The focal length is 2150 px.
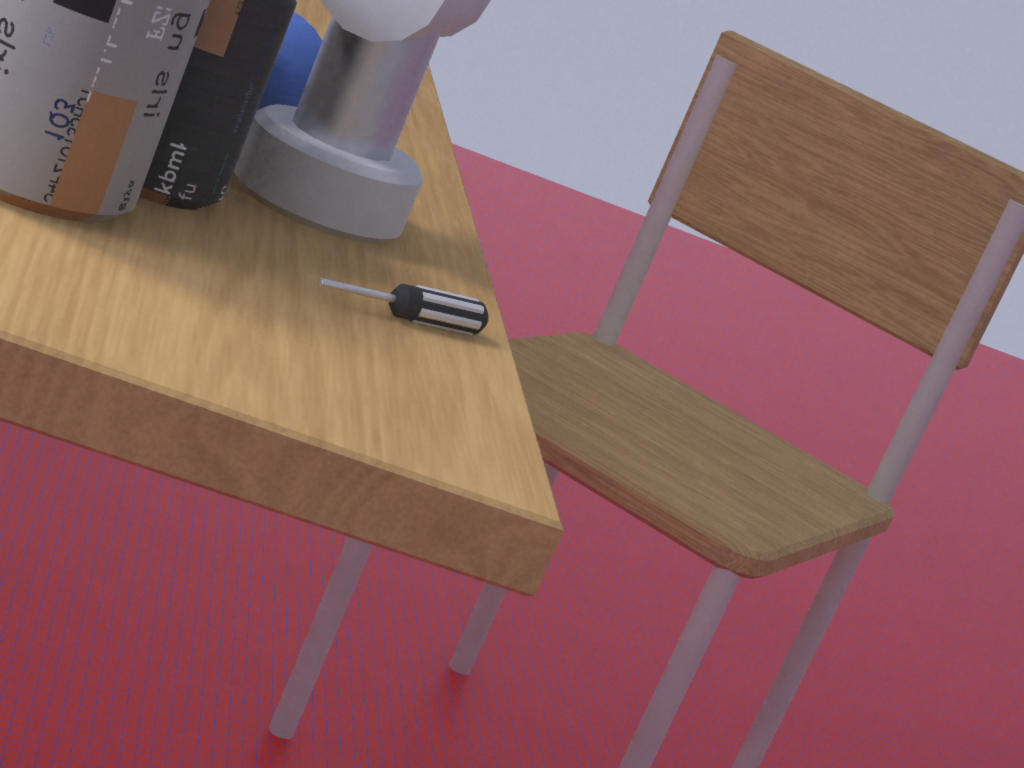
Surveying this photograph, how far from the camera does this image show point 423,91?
4.489 feet

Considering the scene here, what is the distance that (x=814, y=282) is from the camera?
240.6cm

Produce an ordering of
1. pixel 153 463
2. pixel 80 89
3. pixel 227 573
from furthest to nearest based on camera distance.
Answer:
pixel 227 573 > pixel 80 89 > pixel 153 463

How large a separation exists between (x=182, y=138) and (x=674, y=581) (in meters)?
2.439

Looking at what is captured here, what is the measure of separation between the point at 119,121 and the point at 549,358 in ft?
5.177

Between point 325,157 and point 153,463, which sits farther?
point 325,157

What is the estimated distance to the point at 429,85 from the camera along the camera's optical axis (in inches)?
54.96

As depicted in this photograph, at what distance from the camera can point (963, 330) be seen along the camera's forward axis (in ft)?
7.590

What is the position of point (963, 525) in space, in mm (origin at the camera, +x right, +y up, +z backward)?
(880, -276, -4184)

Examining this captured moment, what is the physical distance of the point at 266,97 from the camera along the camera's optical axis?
102.9 cm

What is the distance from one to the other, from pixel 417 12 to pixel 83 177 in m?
0.184

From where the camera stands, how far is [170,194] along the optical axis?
2.929 feet

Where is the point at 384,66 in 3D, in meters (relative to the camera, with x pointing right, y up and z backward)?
(-0.057, 0.141, -0.952)

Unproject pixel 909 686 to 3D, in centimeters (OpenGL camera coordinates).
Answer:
(60.1, -45.7, -324.3)

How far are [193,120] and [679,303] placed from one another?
4118mm

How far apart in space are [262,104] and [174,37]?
0.216m

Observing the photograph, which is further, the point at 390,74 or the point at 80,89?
the point at 390,74

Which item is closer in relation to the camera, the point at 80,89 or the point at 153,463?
the point at 153,463

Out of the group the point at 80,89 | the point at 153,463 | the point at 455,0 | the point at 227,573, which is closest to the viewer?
the point at 153,463

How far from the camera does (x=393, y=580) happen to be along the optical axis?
284.2 centimetres

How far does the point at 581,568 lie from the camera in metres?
3.155

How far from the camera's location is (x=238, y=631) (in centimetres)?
252.5

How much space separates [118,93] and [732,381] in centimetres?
374.5
